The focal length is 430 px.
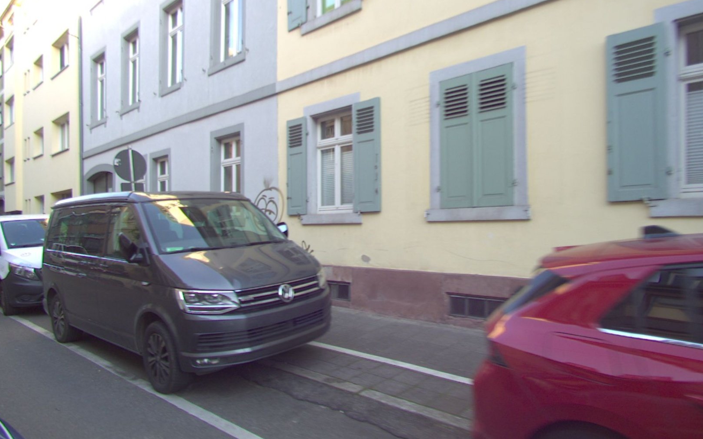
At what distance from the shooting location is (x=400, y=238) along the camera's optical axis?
21.5 ft

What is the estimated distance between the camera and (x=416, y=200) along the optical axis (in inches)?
252

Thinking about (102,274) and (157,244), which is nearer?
(157,244)

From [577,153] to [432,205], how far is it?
1981mm

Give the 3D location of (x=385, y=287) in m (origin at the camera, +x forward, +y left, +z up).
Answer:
(6.69, -0.53, -1.02)

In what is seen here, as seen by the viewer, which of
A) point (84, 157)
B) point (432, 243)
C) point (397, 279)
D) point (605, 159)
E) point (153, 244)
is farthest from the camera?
point (84, 157)

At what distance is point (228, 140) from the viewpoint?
32.9 feet

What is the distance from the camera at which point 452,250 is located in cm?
600

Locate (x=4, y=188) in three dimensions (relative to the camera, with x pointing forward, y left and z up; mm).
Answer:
(24763, 19752, 1677)

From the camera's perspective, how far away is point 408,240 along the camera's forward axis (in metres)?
6.47

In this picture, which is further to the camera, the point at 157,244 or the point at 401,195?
the point at 401,195

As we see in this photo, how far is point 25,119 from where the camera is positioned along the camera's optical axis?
21.1 meters

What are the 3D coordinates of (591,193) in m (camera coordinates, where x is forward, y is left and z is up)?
(4.86, -2.71, 0.28)

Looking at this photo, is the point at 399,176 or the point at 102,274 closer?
the point at 102,274

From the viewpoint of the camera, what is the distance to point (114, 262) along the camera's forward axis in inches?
179

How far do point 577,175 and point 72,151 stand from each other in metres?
17.4

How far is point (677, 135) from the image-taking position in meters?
4.36

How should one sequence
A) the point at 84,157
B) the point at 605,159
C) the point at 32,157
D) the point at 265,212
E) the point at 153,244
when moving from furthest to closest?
the point at 32,157 → the point at 84,157 → the point at 265,212 → the point at 605,159 → the point at 153,244

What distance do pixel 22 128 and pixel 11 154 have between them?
149 centimetres

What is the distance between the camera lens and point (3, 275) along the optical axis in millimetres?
7850

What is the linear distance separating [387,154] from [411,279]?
1923mm

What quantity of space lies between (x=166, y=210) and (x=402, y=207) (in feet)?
11.0

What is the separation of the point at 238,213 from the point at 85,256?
1860 mm
